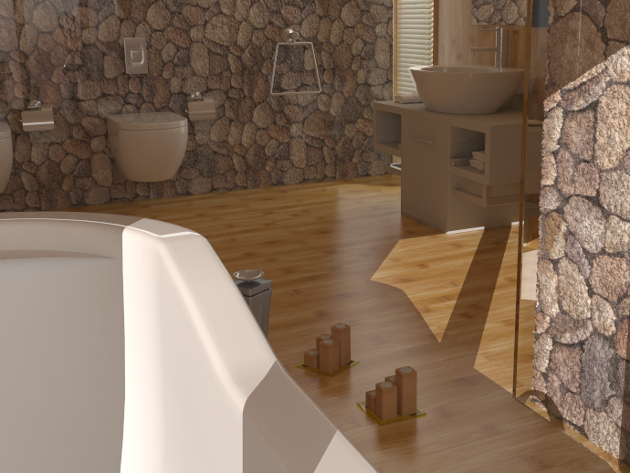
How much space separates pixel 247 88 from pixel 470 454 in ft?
10.8

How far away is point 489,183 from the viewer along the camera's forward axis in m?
3.54

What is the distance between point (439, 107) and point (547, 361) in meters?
2.07

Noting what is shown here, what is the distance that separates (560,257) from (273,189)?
3158 millimetres

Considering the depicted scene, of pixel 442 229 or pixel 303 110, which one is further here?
pixel 303 110

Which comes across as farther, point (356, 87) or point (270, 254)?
point (356, 87)

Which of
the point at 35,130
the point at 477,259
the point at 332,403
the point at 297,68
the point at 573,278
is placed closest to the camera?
the point at 573,278

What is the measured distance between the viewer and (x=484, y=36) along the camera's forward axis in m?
4.27

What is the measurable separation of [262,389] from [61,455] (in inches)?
26.1

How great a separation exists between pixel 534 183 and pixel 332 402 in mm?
817

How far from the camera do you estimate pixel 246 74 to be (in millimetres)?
4825

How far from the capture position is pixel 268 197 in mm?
4784

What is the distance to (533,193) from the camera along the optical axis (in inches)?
80.8

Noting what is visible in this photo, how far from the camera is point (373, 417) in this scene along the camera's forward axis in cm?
217

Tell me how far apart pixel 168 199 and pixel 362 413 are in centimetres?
286

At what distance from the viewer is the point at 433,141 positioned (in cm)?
393

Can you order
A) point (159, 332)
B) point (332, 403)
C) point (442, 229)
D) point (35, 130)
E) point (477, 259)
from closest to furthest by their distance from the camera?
point (159, 332)
point (332, 403)
point (477, 259)
point (442, 229)
point (35, 130)

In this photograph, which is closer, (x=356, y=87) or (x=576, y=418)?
(x=576, y=418)

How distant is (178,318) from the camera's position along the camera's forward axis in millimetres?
1243

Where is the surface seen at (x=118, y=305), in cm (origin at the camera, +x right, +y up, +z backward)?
(-35, -12, -145)

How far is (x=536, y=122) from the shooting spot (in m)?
2.00

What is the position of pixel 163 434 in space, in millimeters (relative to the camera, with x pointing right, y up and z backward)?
(-250, -328, -1375)

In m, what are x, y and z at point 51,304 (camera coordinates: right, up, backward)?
(-0.48, -0.12, -1.51)
